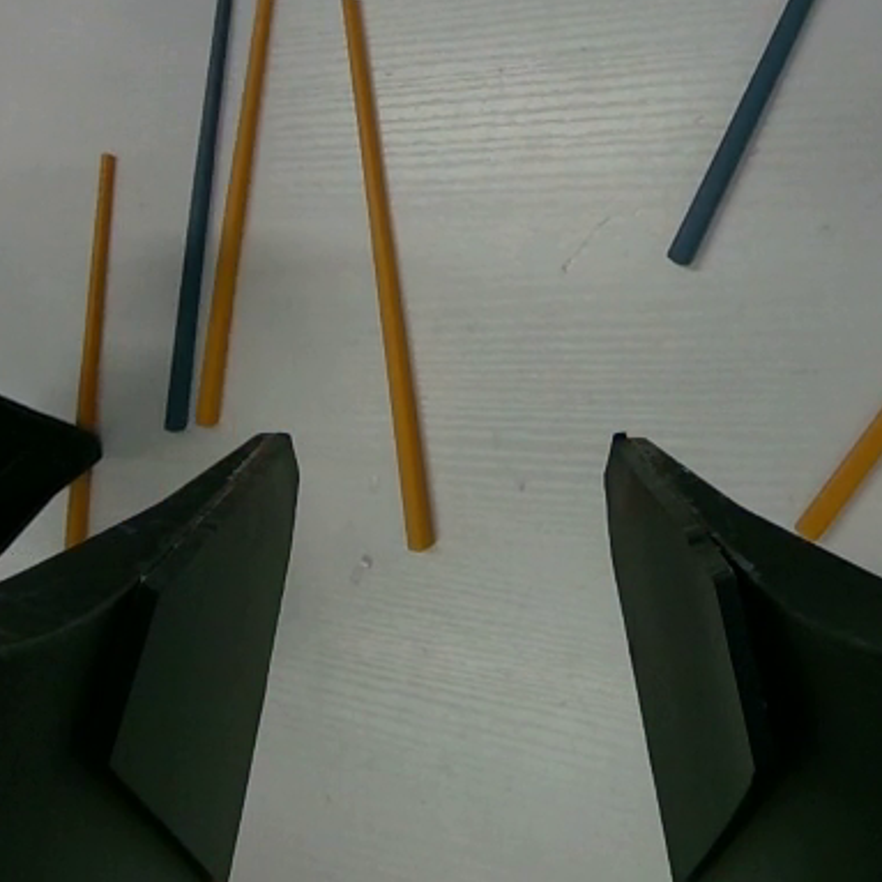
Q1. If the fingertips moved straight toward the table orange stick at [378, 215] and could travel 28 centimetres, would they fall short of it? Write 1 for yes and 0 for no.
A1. 0

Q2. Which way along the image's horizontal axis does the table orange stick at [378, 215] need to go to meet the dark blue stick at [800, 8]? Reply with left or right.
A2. right

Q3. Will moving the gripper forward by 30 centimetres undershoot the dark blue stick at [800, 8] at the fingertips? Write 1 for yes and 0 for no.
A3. 0

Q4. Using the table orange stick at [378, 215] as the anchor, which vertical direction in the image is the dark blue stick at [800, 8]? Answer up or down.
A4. up

